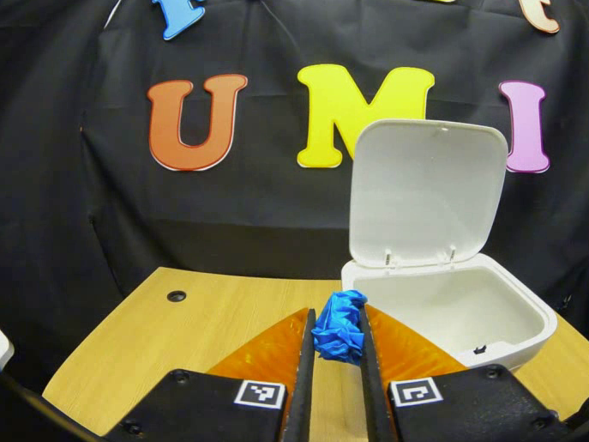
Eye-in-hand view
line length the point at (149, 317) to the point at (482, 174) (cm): 69.4
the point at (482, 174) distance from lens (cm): 23.6
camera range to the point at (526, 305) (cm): 18.3
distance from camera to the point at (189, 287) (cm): 69.2
